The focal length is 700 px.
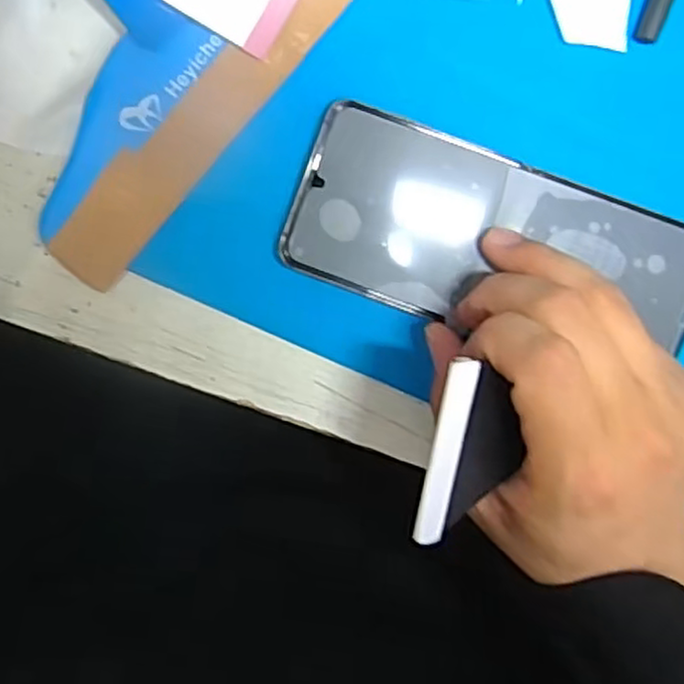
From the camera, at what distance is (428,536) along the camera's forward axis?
0.234 meters

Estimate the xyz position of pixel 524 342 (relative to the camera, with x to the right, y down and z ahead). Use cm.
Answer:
(5.4, -0.2, 22.0)

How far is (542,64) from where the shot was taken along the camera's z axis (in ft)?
0.916

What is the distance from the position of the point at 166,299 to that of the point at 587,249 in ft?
0.563

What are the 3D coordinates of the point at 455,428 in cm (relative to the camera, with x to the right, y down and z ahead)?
(3.4, 2.5, 22.6)

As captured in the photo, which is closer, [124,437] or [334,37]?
[334,37]

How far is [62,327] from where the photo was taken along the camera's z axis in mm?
290

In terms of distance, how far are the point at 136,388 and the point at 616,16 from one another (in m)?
0.341

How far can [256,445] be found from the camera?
0.444m

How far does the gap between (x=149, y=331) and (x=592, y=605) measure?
0.661ft

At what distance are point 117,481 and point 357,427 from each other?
0.691 ft

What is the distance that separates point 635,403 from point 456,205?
0.314 feet

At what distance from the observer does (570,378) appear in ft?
0.716

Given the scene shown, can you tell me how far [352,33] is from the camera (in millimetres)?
266

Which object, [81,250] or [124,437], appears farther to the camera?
[124,437]

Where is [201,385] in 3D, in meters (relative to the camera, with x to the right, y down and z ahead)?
(-0.060, 0.017, 0.299)

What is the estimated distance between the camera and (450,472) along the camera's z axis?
231 millimetres

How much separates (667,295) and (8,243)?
0.270m

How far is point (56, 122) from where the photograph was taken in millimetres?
272

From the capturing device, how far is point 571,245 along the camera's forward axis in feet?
0.936

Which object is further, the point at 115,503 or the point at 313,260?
the point at 115,503
